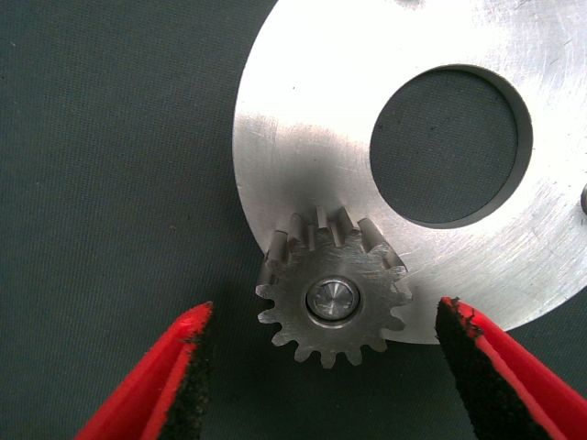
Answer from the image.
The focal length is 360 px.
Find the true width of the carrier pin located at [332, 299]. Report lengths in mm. Somewhere near 14 millimetres.
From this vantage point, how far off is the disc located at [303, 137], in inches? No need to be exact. I'd estimate 4 inches.
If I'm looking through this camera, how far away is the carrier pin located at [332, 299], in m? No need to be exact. Somewhere near 0.10 metres.
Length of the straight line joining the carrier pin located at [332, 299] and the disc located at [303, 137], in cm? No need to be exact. About 5 centimetres.
